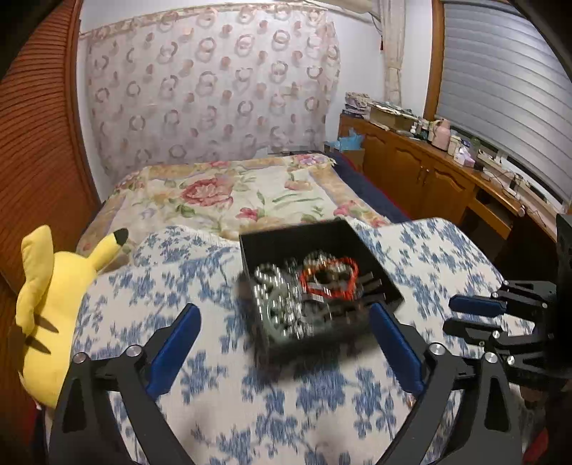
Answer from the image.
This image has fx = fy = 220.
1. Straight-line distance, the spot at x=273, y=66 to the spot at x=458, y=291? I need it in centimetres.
204 cm or so.
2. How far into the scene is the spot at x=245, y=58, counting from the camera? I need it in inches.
The depth is 53 in.
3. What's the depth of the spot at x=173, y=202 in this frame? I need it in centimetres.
Looks like 90 cm.
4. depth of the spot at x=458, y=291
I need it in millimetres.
Looks like 248 mm.
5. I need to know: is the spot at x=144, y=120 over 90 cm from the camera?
yes
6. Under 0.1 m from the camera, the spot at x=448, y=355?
yes
